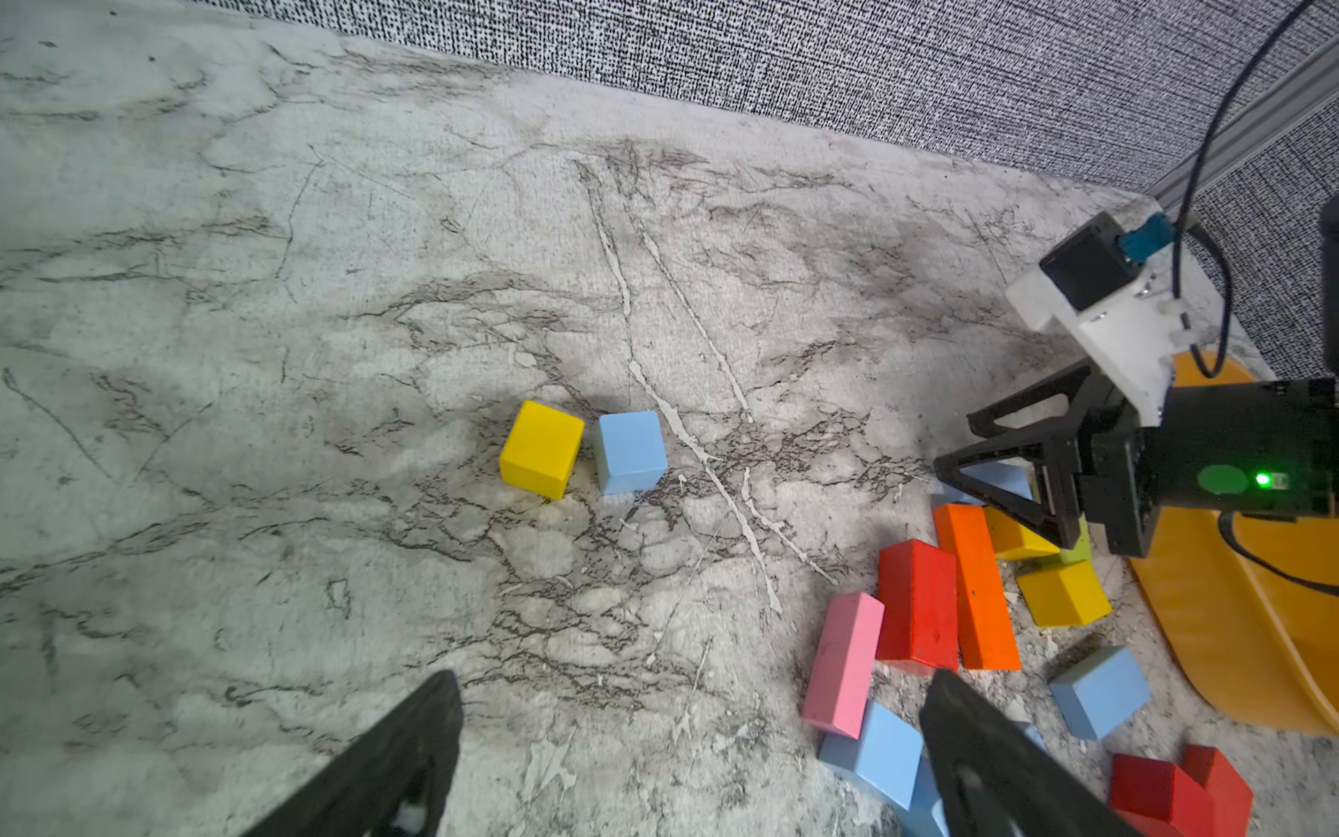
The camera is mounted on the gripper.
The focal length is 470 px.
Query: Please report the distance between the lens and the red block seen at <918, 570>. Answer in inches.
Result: 9.6 inches.
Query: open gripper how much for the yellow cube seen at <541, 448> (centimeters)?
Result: 3.0 centimeters.
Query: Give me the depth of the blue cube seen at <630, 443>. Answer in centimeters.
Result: 22.1 centimeters.
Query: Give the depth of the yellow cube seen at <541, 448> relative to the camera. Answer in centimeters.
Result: 20.8 centimeters.
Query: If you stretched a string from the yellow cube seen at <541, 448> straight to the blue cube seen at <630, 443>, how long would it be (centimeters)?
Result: 4.0 centimeters.
